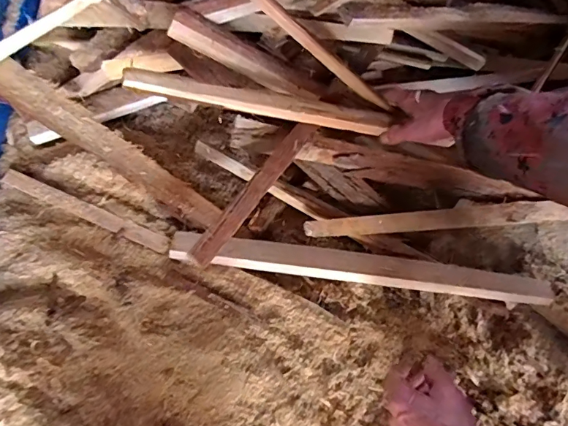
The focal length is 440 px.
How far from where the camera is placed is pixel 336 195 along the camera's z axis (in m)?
0.62

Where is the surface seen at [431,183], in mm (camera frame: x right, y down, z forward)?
(212, -42, 635)

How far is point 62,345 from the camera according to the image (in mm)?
486

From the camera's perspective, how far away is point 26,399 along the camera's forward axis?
0.45m

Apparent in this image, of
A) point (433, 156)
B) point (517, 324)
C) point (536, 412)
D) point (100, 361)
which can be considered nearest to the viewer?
point (100, 361)

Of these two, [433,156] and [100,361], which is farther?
[433,156]

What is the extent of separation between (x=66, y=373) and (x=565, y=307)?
638 mm

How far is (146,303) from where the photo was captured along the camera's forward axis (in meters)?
0.53

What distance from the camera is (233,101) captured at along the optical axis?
50.9 cm

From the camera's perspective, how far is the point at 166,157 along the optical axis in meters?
0.66

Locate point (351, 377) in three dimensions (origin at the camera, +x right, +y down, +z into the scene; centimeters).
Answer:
(8.3, 20.0, 53.9)

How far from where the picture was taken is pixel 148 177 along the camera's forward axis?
587 mm

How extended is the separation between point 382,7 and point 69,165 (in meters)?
0.50

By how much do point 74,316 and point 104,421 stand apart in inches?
4.82

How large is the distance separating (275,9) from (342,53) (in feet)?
0.79

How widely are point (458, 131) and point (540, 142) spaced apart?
10.1 centimetres

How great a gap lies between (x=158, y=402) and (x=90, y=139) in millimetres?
339

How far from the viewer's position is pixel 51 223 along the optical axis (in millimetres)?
568

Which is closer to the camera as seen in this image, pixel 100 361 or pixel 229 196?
pixel 100 361

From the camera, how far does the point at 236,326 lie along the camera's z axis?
1.746ft

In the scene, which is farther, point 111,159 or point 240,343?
point 111,159

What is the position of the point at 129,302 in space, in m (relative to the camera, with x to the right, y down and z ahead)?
(-0.183, 0.105, 0.522)

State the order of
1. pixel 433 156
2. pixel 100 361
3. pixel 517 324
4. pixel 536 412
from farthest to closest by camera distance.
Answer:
pixel 433 156 → pixel 517 324 → pixel 536 412 → pixel 100 361
